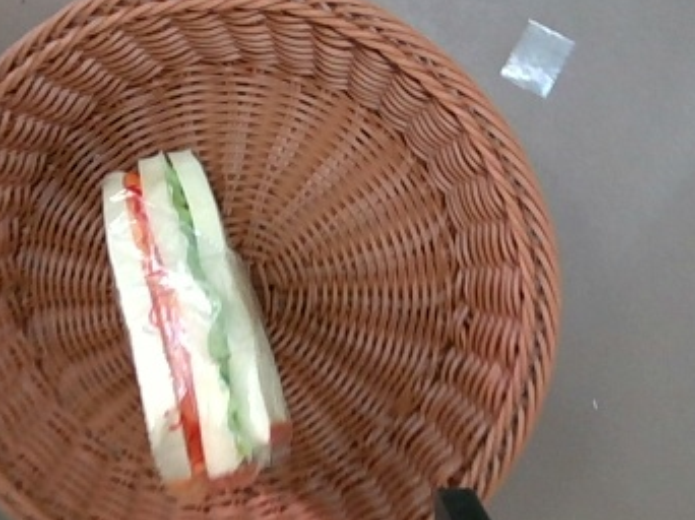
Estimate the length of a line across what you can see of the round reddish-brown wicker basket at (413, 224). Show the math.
Actual span ≈ 29.1 cm
Edges: (1, 504), (461, 71)
Apparent span = √((461 − 1)² + (504 − 71)²) = 632 px
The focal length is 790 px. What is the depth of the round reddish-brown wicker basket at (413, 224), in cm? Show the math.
Depth = focal length × actual span ÷ apparent span = 790 × 29.1 ÷ 632 = 36.4 cm
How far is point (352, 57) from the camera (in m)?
0.35
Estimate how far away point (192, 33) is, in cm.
35.5
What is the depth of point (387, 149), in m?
0.38
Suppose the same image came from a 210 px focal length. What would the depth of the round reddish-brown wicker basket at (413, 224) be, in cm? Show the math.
Depth = focal length × actual span ÷ apparent span = 210 × 29.1 ÷ 632 = 9.7 cm
